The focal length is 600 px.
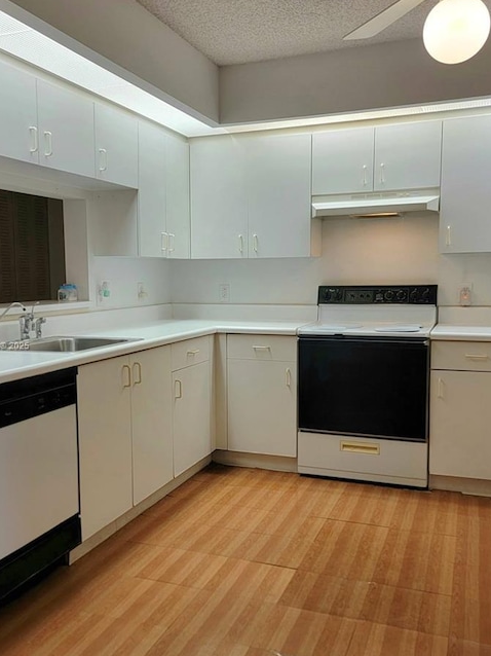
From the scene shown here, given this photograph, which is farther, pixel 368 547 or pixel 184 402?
pixel 184 402

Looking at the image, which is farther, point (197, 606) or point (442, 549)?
point (442, 549)

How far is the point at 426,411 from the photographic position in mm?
3558

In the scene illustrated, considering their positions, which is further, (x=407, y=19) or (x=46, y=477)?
(x=407, y=19)

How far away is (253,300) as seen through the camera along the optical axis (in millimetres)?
4607

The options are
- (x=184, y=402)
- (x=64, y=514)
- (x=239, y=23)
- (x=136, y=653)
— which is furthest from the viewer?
(x=184, y=402)

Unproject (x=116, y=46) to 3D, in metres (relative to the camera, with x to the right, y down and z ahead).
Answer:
(-0.57, -1.23, 2.67)

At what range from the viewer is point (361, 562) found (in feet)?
8.91

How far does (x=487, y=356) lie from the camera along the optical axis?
3.44 meters

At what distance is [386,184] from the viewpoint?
3.94m

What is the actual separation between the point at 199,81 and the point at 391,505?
8.64 feet

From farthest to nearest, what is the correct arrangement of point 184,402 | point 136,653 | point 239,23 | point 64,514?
1. point 184,402
2. point 239,23
3. point 64,514
4. point 136,653

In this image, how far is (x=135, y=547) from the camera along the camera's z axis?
2836 millimetres

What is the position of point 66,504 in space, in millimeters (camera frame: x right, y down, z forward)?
(-758, 745, 2503)

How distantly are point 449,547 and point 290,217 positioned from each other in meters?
2.31

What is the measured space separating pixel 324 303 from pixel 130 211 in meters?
1.52

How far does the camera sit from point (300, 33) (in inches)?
125

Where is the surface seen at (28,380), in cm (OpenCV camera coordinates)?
(-83, 20, 226)

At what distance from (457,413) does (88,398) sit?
211 cm

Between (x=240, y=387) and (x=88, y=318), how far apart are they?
1.08 meters

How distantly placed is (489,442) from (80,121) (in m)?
2.85

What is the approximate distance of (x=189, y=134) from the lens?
427 cm

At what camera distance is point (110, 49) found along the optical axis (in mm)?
2630
